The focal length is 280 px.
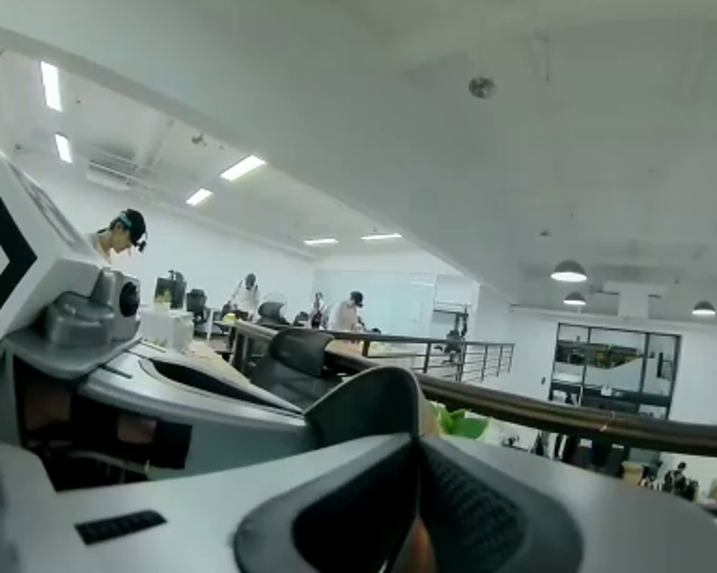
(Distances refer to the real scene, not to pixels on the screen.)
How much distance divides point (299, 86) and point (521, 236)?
13.341 feet

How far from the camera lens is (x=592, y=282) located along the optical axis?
14.864 feet

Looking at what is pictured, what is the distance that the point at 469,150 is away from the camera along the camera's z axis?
2.940 meters

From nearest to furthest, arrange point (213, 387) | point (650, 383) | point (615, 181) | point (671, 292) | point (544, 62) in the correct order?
point (213, 387) → point (544, 62) → point (615, 181) → point (671, 292) → point (650, 383)

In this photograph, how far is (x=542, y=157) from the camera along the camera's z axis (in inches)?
103.07

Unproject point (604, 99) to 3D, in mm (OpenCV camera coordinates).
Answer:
(2099, -1749, 1655)

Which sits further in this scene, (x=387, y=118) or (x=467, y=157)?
(x=467, y=157)

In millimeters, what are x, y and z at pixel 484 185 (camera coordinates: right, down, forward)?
(1658, -1392, 3424)

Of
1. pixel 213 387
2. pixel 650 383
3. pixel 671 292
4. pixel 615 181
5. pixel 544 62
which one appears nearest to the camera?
pixel 213 387

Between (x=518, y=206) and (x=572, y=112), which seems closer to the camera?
(x=572, y=112)

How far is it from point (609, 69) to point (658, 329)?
564.8 cm

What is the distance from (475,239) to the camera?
12.836 ft

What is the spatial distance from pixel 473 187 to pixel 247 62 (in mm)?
2966

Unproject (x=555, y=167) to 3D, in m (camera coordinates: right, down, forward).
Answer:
(2.250, -1.457, 2.653)

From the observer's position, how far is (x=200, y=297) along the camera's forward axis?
581.1 centimetres

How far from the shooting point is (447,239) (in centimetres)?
351.7

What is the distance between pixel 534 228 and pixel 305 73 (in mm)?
3931

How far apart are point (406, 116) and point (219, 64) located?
1.728 m

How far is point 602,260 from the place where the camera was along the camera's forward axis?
159.07 inches

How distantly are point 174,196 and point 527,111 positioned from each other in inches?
254.98

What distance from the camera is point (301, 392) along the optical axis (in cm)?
104.3

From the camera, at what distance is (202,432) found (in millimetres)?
88

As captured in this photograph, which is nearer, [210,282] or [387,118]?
[387,118]
